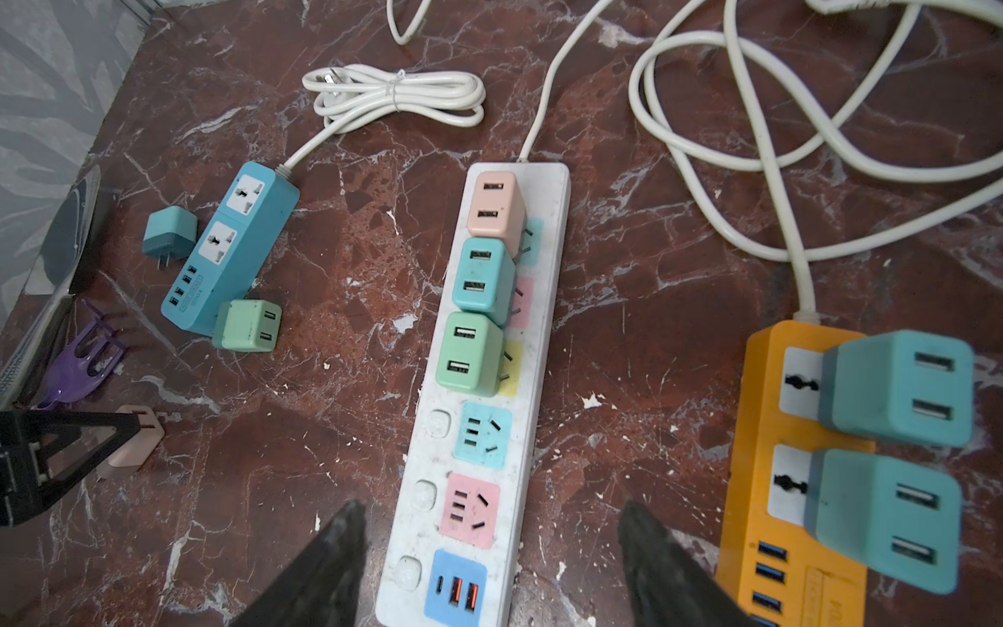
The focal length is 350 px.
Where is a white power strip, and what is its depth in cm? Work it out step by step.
Location: (451, 410)
Endpoints: (422, 387), (538, 404)
Span in the image = √((538 - 422)² + (404 - 387)²) = 117 px
Physical span ≈ 7.9 cm
Depth = focal length · physical span / span in the image = 350 · 7.9 / 117 = 23.6 cm
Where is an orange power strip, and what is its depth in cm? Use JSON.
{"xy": [792, 582], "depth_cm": 17.1}
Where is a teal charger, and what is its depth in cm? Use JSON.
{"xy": [883, 512], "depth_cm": 13.4}
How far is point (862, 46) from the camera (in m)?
0.250
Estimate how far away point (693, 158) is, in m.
0.263
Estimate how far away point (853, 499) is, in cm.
14.5
